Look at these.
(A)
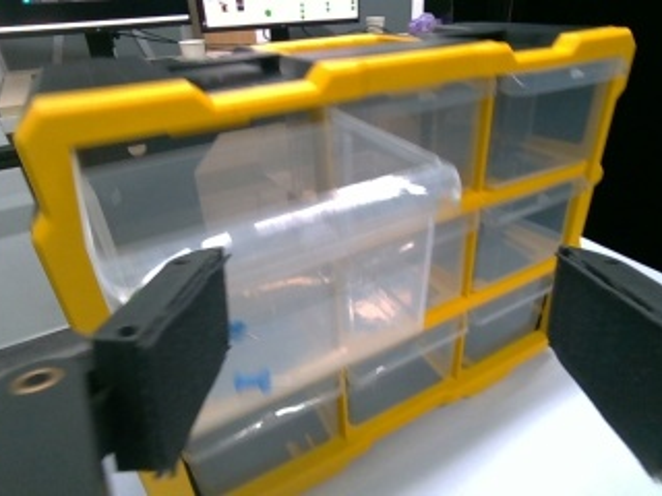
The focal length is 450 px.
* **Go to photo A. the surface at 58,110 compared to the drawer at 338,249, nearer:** the drawer at 338,249
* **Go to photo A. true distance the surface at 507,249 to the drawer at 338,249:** 26.7 cm
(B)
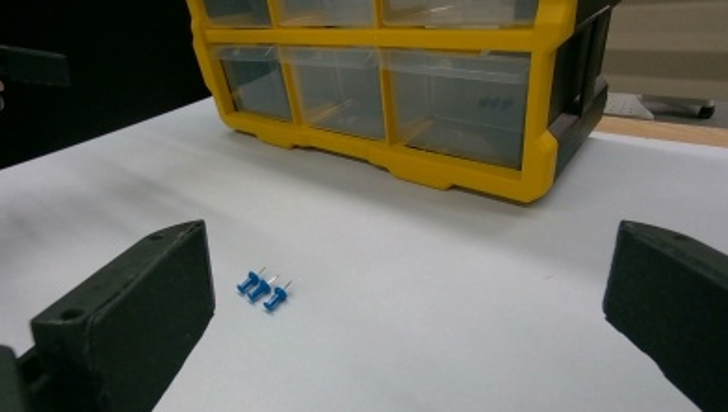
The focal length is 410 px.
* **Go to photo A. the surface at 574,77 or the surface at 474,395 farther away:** the surface at 474,395
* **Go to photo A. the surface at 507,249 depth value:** 36.9 cm
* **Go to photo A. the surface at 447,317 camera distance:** 36.1 cm
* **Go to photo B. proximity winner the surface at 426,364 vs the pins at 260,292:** the surface at 426,364
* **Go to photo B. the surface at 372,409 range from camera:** 17.3 cm
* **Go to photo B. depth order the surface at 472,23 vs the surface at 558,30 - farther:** the surface at 472,23
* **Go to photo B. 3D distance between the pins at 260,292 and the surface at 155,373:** 17.5 cm
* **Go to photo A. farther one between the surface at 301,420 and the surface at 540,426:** the surface at 540,426
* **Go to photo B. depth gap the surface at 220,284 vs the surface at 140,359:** 19.0 cm
